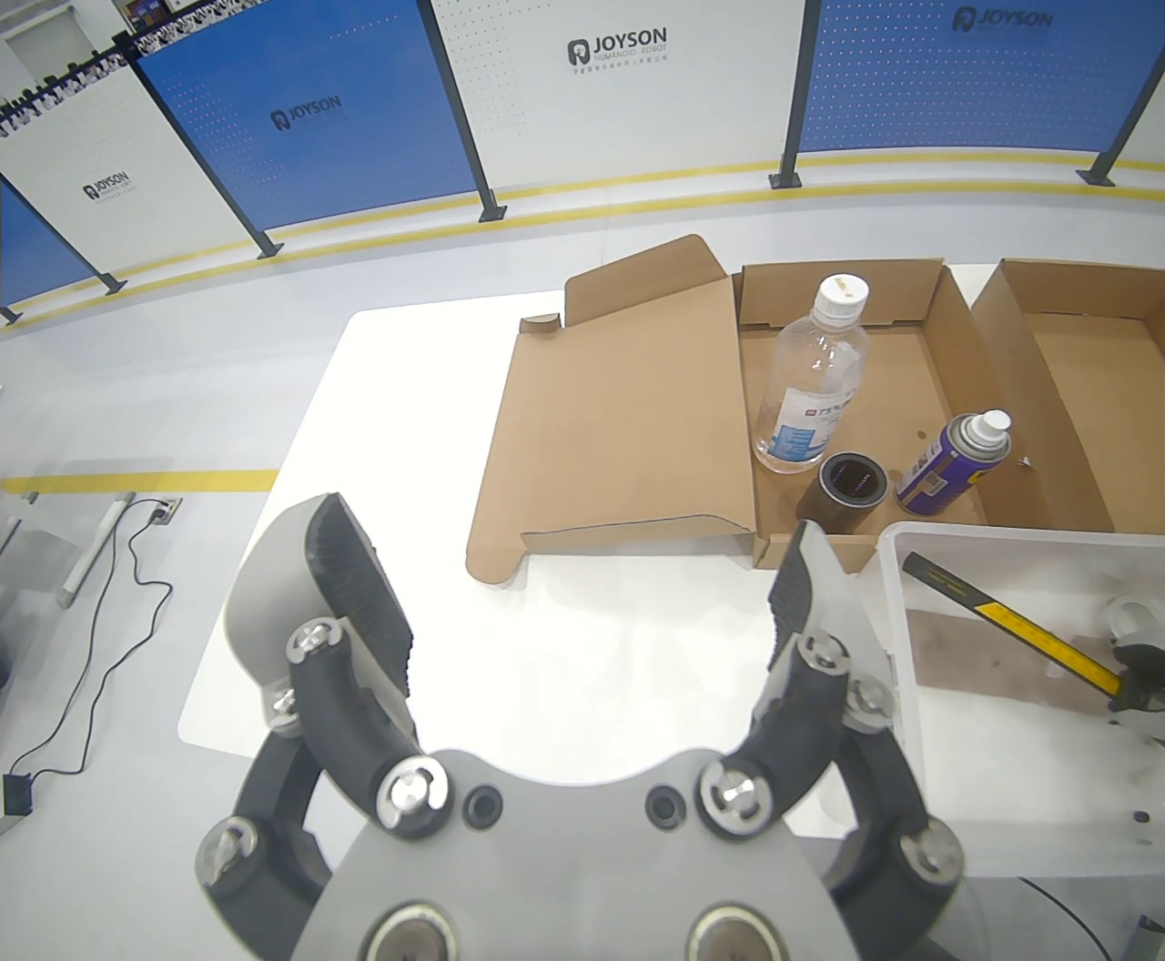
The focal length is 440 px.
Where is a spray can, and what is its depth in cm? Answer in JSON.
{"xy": [977, 441], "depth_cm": 29.4}
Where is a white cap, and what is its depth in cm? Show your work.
Position in the image: (843, 295)
Edges: (830, 326), (850, 274)
Apparent size = √((850 − 830)² + (326 − 274)²) = 56 px
Physical size ≈ 3.4 cm
Distance = focal length × physical size / apparent size = 440 × 3.4 / 56 = 26.7 cm
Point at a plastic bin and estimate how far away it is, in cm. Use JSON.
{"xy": [993, 749], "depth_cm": 29.0}
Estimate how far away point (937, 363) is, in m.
0.44
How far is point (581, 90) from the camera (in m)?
1.82
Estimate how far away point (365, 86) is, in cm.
185.8
